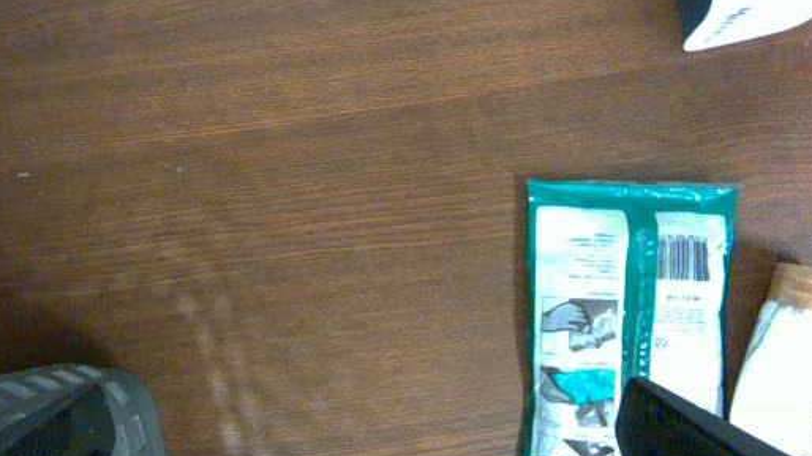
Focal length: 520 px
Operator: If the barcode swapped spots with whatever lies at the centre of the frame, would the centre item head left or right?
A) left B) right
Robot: B) right
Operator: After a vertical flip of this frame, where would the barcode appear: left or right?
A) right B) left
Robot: A) right
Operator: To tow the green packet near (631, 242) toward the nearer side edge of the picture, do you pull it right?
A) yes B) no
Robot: A) yes
